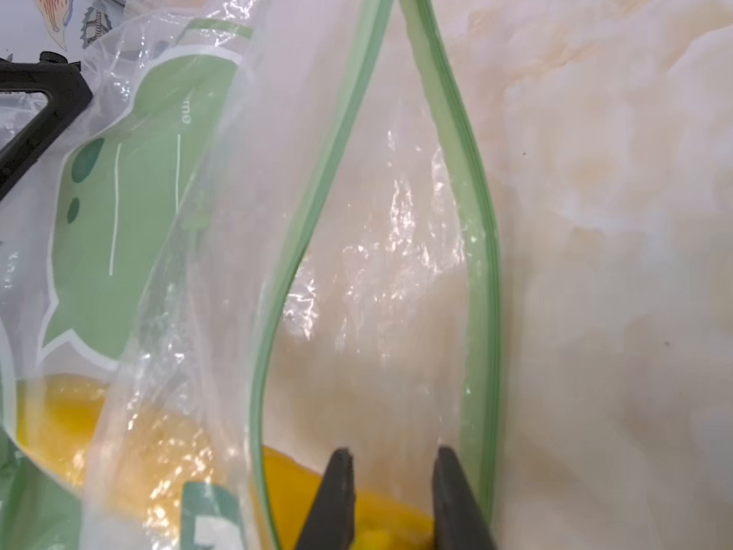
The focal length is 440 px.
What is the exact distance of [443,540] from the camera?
76 mm

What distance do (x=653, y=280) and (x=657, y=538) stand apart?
0.060m

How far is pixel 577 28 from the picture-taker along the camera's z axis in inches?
5.49

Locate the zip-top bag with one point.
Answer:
(213,261)

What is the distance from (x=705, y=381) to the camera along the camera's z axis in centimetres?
10.4

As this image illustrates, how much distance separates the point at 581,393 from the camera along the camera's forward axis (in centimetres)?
12.4

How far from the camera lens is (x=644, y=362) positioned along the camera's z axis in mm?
114

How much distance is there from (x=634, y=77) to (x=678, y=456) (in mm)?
101

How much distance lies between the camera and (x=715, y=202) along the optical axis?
0.106 meters

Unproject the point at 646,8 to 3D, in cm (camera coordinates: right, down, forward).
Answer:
(8.9, -7.9, 12.4)

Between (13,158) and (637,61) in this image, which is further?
(13,158)

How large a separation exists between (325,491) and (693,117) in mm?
129

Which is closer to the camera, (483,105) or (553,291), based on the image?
(553,291)

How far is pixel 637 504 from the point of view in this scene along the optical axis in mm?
111

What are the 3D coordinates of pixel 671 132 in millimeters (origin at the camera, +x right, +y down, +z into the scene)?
(88, -38, 115)

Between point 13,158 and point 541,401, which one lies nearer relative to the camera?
point 541,401

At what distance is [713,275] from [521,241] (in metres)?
0.054

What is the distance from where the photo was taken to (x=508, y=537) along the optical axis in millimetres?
134
